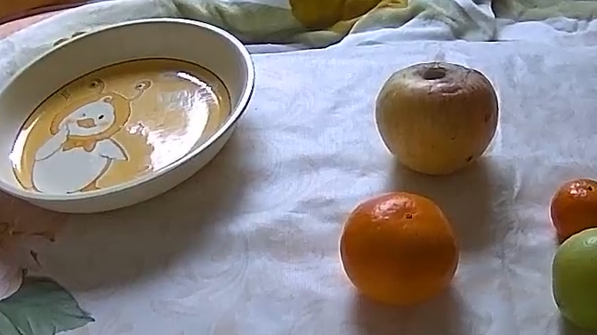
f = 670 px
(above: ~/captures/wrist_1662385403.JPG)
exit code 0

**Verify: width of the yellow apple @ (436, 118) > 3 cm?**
Yes

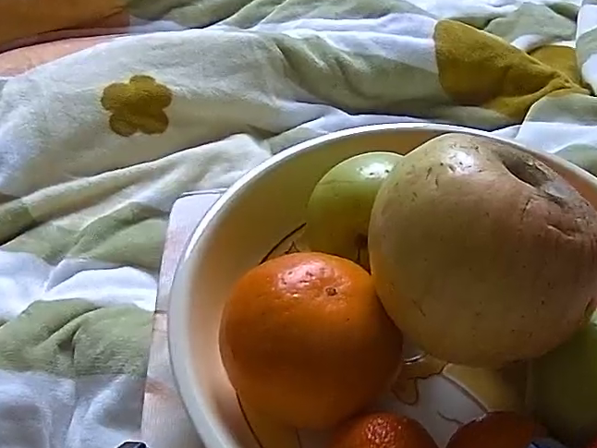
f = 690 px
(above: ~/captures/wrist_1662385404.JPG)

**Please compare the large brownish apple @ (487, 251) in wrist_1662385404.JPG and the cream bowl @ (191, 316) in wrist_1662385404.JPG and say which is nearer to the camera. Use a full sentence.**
Looking at the large brownish apple @ (487, 251) in wrist_1662385404.JPG and the cream bowl @ (191, 316) in wrist_1662385404.JPG, what sits nearer the lens is the large brownish apple.

